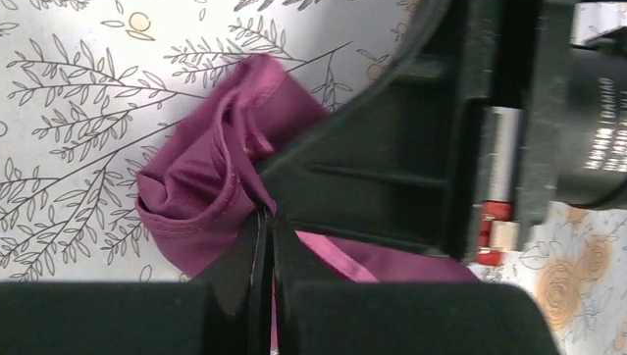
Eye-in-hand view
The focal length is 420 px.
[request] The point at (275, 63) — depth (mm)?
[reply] 164 mm
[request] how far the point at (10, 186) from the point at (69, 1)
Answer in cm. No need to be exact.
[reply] 7 cm
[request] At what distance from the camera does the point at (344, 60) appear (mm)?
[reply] 194 mm
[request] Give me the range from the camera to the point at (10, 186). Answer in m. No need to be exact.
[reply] 0.13 m
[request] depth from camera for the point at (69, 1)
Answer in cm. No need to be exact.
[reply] 14 cm
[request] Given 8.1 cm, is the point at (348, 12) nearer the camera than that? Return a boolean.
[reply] False
